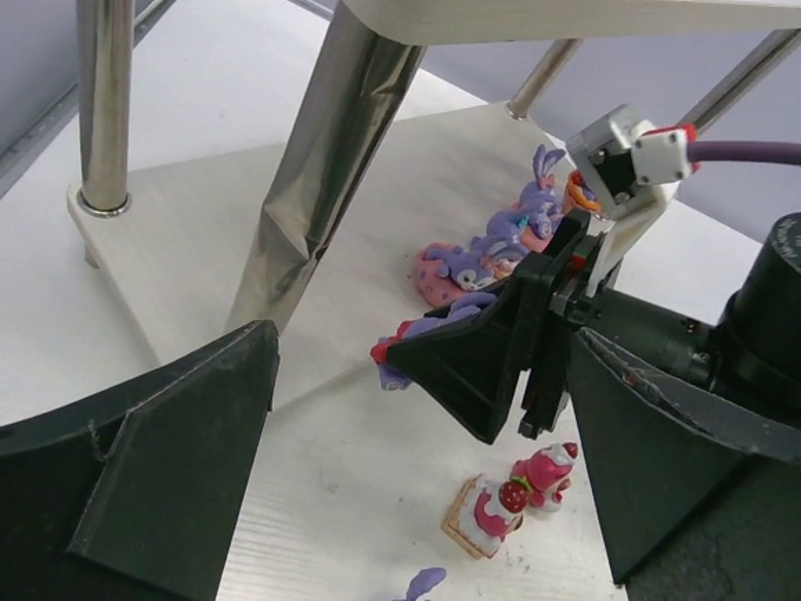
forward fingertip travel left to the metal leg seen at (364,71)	4 centimeters
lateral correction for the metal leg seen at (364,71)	left
